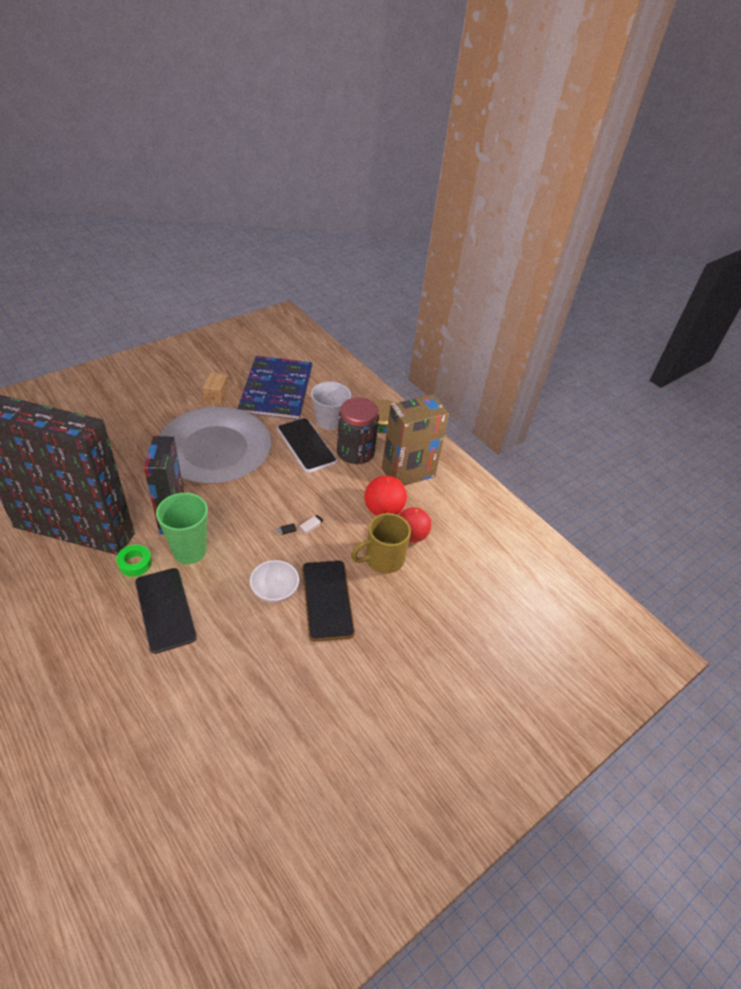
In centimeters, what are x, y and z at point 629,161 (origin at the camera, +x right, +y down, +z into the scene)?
(133.0, -170.7, 337.2)

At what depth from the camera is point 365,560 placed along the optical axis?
46.74 inches

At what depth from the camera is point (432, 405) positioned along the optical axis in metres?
1.263

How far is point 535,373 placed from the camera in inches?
88.41

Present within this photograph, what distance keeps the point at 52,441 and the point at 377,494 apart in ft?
1.829

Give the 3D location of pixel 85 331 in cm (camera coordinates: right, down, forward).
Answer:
(-120.9, -68.9, 278.4)

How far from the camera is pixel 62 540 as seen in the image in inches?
46.65

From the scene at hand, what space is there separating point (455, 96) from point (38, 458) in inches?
65.39

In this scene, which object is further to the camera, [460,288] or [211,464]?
[460,288]

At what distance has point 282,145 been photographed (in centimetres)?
326.7

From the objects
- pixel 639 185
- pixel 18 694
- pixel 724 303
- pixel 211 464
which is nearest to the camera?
pixel 18 694

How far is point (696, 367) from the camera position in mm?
2961

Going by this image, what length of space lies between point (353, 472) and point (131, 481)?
1.453ft

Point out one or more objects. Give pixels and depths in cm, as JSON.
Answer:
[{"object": "plug", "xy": [311, 524], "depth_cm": 124.5}]

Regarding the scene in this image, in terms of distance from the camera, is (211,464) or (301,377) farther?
(301,377)

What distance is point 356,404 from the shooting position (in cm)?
132.7

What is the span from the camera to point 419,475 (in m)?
1.349

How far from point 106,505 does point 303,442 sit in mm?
453
